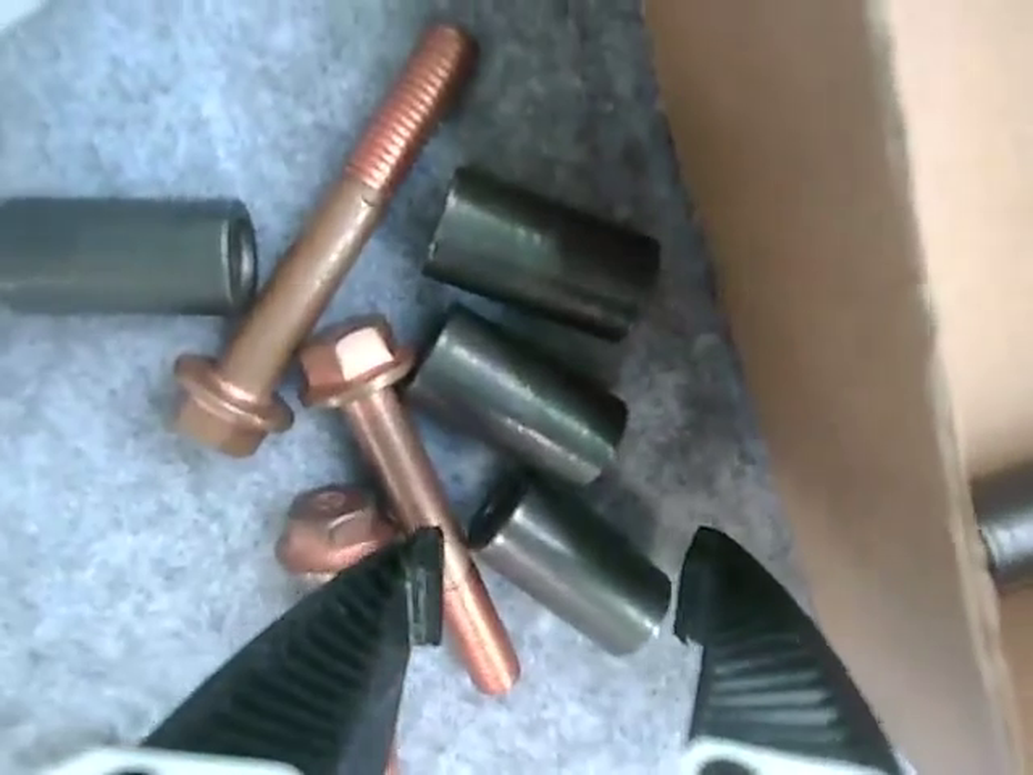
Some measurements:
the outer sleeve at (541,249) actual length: 36 mm
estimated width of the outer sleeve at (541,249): 18 mm
